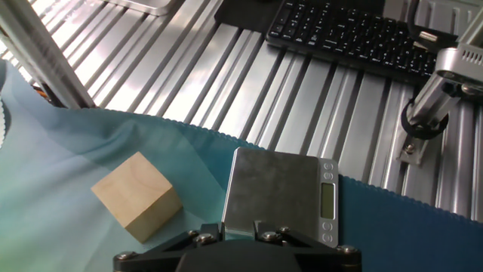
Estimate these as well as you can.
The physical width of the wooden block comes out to 8 cm.
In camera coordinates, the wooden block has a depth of 34 cm.
